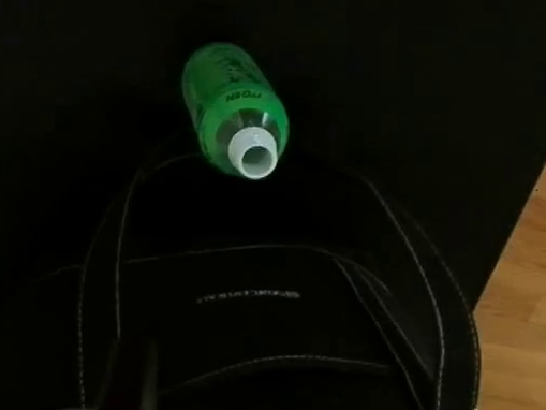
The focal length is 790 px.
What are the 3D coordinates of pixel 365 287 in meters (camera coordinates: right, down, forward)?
(0.081, 0.074, 0.707)

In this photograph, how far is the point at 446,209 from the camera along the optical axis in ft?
2.633

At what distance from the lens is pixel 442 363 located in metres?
0.532

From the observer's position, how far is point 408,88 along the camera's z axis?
2.440ft

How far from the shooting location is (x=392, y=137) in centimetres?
76.1

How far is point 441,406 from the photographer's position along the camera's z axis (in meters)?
0.537

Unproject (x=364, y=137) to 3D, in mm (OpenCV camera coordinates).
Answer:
(84, -62, 756)

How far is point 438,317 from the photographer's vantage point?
530 millimetres

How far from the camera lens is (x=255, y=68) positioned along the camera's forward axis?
64.1cm

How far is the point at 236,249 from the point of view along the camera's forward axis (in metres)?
0.720

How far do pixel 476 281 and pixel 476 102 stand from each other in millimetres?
196

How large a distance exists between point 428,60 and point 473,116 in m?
0.073

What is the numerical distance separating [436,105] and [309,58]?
0.131 m

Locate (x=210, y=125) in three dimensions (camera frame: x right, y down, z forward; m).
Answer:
(-0.045, -0.056, 0.563)

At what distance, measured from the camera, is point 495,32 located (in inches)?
28.97

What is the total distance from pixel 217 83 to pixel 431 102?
0.241 meters

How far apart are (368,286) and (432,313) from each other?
183 millimetres

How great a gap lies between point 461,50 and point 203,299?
12.89 inches
